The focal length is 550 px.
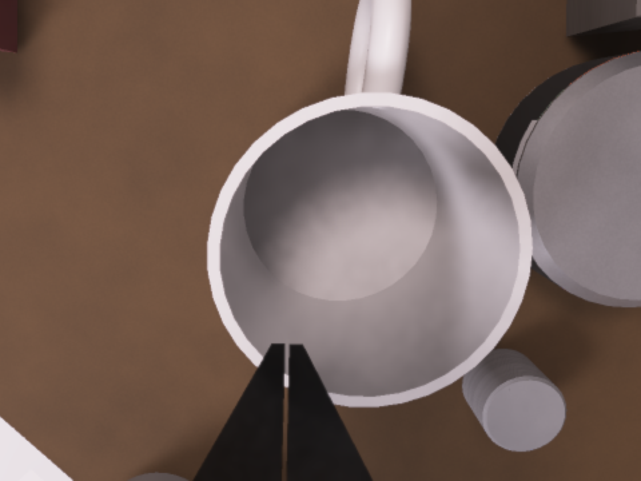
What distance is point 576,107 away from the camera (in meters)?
0.178

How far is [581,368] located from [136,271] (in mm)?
188

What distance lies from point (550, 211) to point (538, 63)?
61 millimetres

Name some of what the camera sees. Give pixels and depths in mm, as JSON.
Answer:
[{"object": "cylinder", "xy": [514, 401], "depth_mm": 209}, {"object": "can", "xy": [617, 175], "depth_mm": 183}, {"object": "mug", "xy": [371, 233], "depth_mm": 215}]

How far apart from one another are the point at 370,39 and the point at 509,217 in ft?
0.185

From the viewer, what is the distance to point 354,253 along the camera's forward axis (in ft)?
0.708

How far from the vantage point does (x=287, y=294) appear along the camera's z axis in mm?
207

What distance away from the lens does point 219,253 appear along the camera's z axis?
5.29 inches

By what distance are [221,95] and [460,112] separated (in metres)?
0.090

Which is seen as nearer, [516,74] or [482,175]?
[482,175]

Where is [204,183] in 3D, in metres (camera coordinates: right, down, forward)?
(-0.045, -0.022, 0.210)

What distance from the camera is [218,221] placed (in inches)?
5.22

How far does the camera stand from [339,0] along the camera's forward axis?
199 millimetres

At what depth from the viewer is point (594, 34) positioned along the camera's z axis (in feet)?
0.679

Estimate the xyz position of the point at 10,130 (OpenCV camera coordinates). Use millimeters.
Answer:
(-118, -42, 201)

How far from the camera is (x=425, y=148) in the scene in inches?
7.78

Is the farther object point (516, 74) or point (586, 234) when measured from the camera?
point (516, 74)
